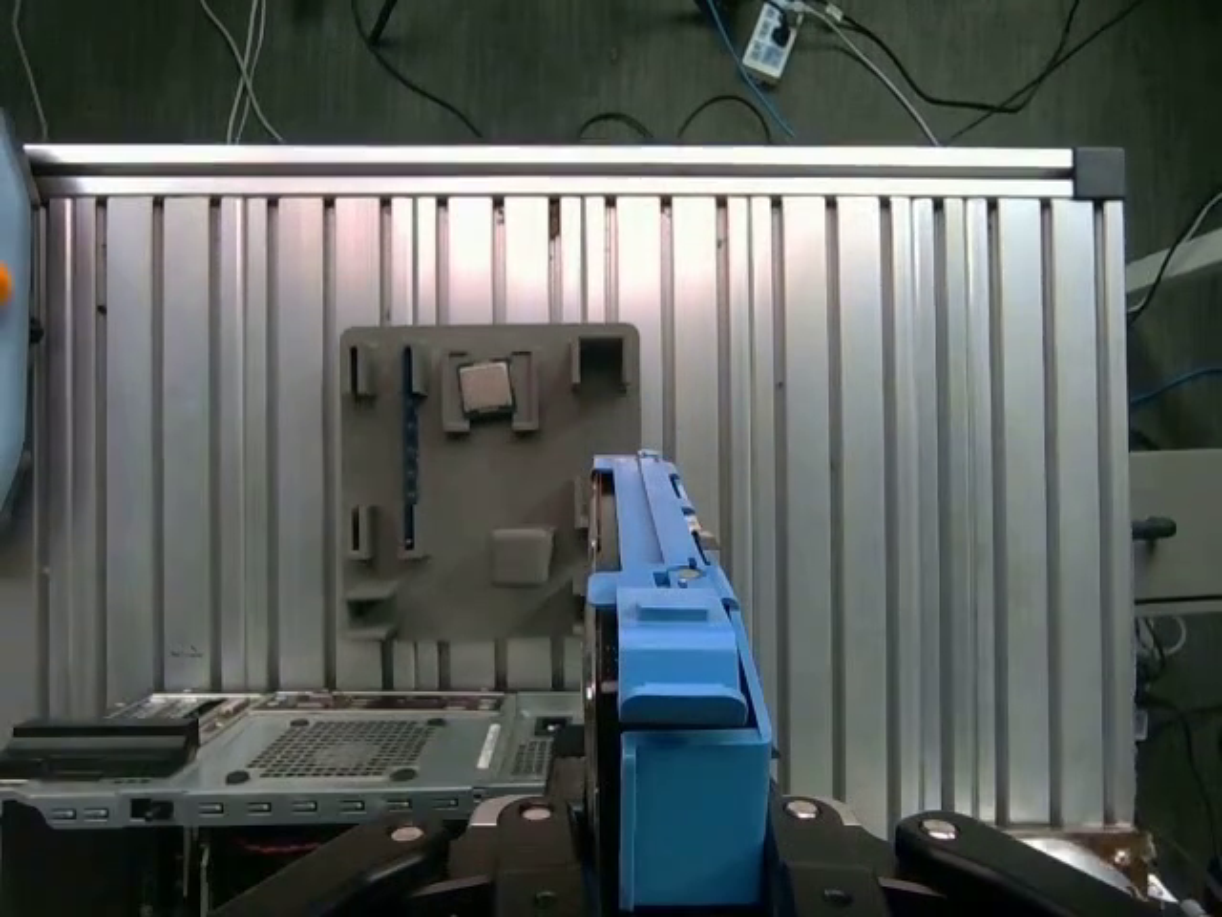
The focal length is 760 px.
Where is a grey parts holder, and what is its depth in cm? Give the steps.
Pixel: (478, 425)
Endpoints: (490, 327), (490, 639)
Span in the image = 639 - 327 = 312 px
True span ≈ 21.7 cm
Depth = focal length * true span / span in the image = 760 * 21.7 / 312 = 52.9 cm
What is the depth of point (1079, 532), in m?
0.547
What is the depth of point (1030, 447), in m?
0.548
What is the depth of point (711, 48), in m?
1.405
